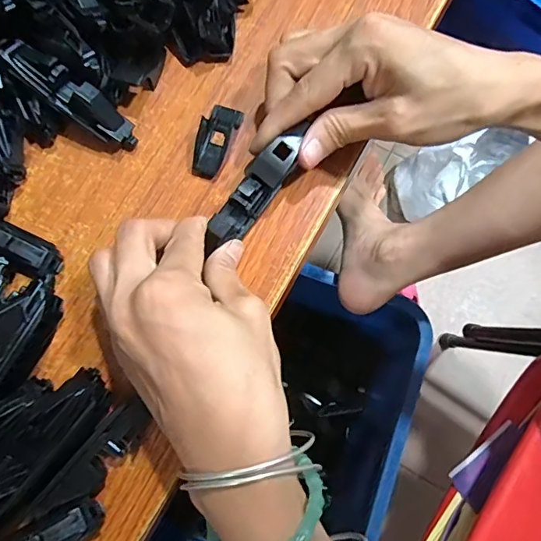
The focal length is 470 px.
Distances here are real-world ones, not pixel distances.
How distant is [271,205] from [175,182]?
0.056 metres

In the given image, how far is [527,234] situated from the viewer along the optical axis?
16.00 inches

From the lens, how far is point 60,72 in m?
0.245

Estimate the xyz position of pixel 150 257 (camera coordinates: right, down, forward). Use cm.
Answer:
(-5.3, -0.6, 20.5)

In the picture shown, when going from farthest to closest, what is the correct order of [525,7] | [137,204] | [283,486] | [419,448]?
[419,448] → [525,7] → [137,204] → [283,486]

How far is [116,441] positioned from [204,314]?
0.093m

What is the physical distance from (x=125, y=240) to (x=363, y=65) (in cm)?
13.3

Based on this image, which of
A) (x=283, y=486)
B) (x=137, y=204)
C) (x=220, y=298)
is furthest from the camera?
(x=137, y=204)

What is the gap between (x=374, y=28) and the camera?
0.679 ft

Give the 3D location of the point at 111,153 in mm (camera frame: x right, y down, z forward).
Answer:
(-91, -67, 267)

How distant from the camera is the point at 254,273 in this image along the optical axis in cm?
24.9

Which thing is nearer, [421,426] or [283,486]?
[283,486]

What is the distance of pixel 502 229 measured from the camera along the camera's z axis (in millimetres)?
411

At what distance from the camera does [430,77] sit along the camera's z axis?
8.15 inches

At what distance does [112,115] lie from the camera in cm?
25.4

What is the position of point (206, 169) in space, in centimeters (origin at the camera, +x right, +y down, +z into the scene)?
(-3.6, -5.7, 26.0)

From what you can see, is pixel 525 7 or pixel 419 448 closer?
pixel 525 7

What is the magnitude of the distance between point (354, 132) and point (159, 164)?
11.1 centimetres

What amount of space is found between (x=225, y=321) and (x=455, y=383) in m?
0.734

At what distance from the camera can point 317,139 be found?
0.771 feet

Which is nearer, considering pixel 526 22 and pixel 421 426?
pixel 526 22

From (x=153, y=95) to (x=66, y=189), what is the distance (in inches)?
2.94

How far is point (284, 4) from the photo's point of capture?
0.283 m
